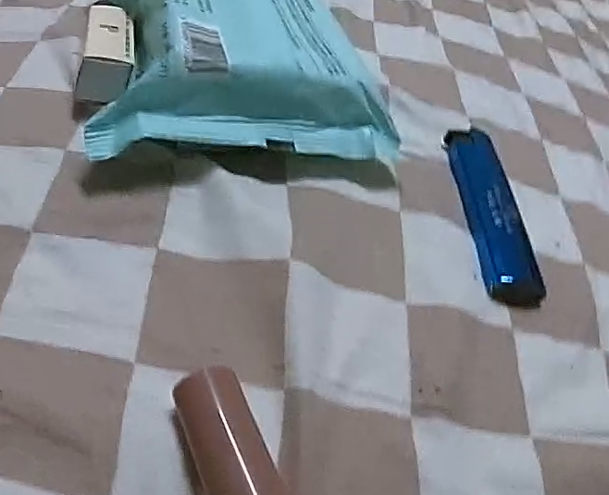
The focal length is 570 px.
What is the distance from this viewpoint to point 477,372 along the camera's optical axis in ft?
0.520

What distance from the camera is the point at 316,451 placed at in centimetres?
13.2

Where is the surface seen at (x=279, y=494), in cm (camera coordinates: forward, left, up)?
(11.1, 0.5, -5.1)

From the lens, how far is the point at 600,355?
0.579 ft

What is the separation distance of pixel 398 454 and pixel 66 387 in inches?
3.37

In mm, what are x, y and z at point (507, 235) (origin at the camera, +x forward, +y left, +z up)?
(191, -70, 7)

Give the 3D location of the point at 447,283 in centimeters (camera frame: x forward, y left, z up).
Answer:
(17.9, -4.6, -1.0)

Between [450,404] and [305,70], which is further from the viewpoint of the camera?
[305,70]

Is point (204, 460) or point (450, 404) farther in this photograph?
point (450, 404)

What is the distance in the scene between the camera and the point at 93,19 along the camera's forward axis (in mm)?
207

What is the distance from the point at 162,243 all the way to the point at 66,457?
2.74 inches

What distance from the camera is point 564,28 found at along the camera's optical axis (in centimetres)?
36.8

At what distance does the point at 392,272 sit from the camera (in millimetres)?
176

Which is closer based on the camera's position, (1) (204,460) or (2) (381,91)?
(1) (204,460)

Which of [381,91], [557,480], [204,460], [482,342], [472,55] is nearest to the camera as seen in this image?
[204,460]

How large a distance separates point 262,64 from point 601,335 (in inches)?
5.79

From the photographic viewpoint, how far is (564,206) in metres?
0.224

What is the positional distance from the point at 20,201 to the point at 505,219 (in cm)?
16.3

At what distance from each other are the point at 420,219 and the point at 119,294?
0.338 ft

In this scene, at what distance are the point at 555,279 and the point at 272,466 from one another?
0.431ft

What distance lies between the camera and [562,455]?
146mm

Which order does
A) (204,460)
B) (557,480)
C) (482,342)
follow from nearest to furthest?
(204,460), (557,480), (482,342)

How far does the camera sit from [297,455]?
13.0 cm
